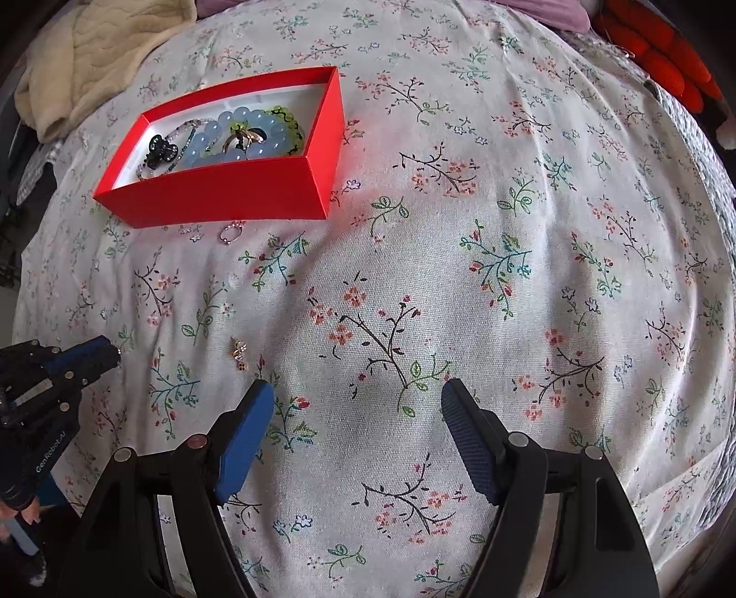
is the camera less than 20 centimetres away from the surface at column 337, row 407 Yes.
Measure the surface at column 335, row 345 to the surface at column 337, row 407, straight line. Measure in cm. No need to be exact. The straight-line distance between the surface at column 335, row 345 and the surface at column 337, row 407 is 3 centimetres.
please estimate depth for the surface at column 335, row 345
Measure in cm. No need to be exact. The surface at column 335, row 345 lies at roughly 14 centimetres from the camera.
